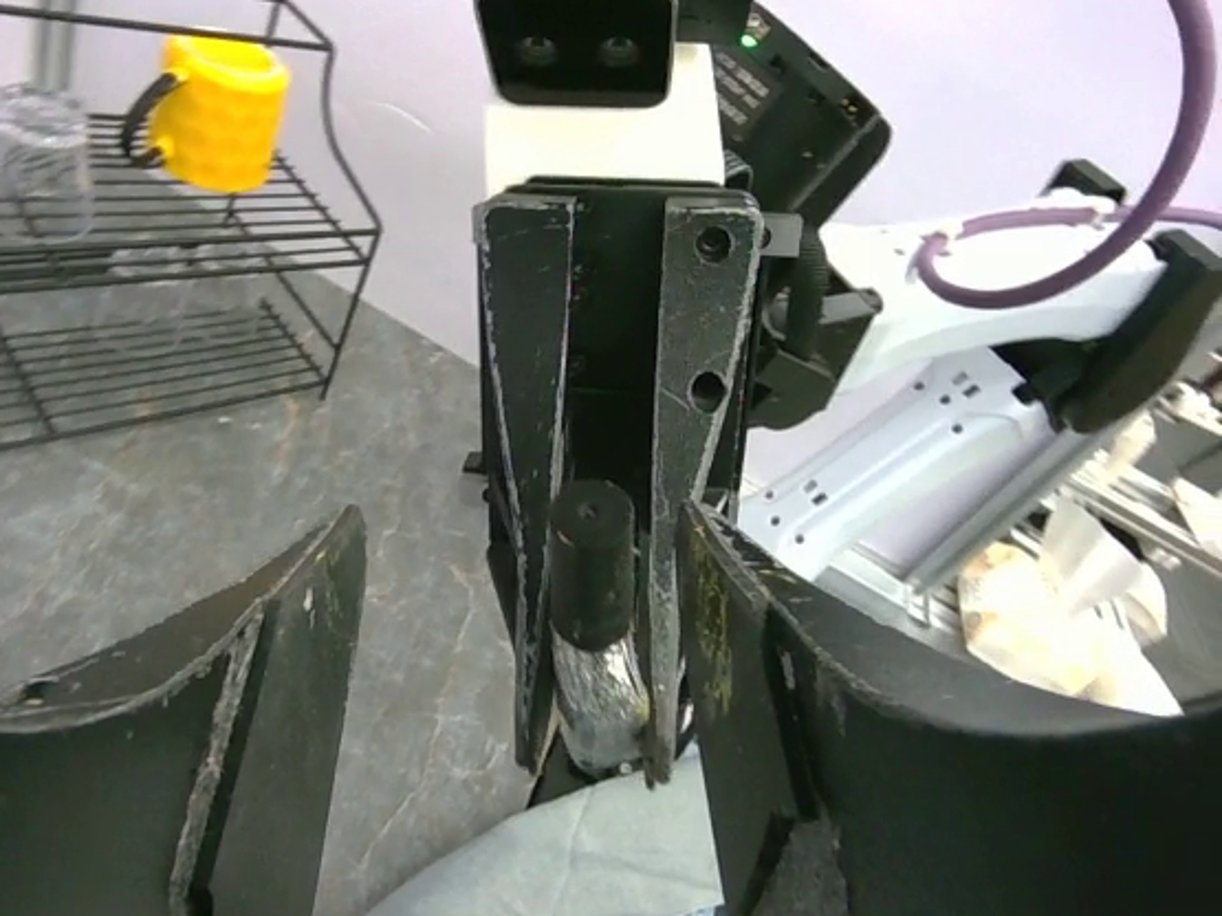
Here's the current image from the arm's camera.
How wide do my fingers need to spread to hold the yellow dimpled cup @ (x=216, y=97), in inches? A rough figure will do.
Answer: Maybe 4 inches.
